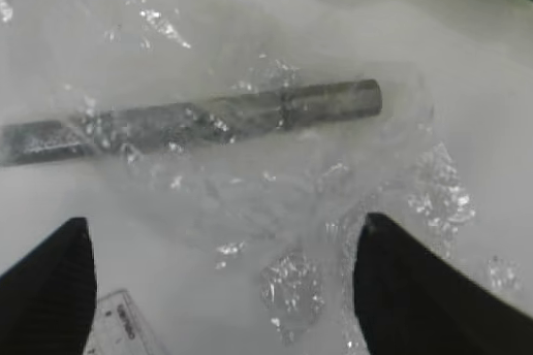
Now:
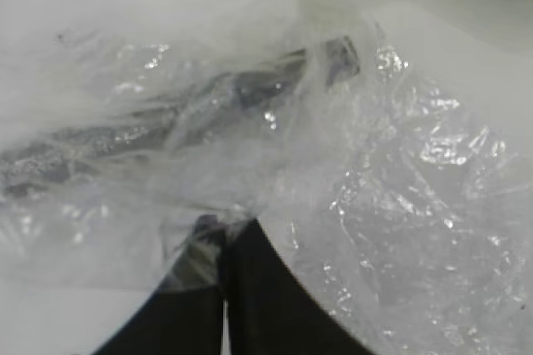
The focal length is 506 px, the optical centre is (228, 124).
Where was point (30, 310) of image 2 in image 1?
hidden
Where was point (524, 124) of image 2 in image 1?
[495, 104]
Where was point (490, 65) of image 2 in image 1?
[467, 55]
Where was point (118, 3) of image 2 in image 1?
out of view
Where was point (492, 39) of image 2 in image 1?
[469, 33]
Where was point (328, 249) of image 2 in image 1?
[330, 205]
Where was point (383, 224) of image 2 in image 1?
[376, 186]
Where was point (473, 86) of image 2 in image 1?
[453, 72]
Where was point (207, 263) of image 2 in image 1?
on the gripper
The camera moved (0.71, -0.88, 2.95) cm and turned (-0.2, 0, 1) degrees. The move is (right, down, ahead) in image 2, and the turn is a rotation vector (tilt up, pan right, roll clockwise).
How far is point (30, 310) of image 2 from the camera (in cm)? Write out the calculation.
Same point in image 1: hidden, so can't triangulate
Estimated depth ≈ 15.2 cm
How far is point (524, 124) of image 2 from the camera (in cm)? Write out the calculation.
Same point in image 1: (495, 104)
Lens distortion: small
With the camera's turn undone = (495, 104) rotated by (0.2, 0, -1) degrees = (495, 98)
Parallax in x = 495 - 524 = -29 px
Pixels from centre = 495 - 228 = 267 px
Depth = (focal length × move right - pixels from centre × move ahead) / parallax = (506 × 0.71 - 267 × 2.95) / (-29) = (359.26 - 787.65) / (-29) = -428.39 / (-29) = 14.8 cm
